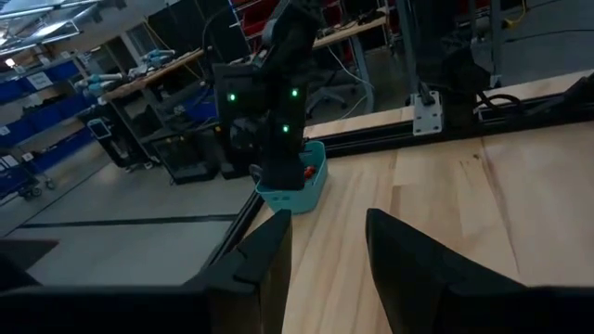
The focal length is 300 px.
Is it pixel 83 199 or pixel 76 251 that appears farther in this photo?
pixel 83 199

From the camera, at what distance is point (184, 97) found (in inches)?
137.35

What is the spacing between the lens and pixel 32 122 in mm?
4394

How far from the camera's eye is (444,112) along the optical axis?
1.759ft

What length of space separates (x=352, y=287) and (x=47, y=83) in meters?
5.973

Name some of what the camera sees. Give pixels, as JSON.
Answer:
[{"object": "bin", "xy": [311, 182]}]

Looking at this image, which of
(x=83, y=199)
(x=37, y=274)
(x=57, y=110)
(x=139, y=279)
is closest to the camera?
(x=139, y=279)

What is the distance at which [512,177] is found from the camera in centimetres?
41.4

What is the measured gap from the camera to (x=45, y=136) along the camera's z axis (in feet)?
14.949

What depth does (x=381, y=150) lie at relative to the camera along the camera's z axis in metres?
0.595

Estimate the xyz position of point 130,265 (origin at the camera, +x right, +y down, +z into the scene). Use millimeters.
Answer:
(-1208, 688, 2135)

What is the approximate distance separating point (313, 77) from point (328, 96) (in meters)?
3.068

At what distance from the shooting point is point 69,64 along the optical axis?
15.607ft

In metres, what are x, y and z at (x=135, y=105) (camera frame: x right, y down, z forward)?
(-1.914, -0.753, 3.484)

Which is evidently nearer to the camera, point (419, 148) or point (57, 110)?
point (419, 148)

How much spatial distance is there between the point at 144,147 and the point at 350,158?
11.706ft

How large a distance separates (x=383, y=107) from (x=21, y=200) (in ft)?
17.719

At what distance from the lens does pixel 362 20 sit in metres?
2.439
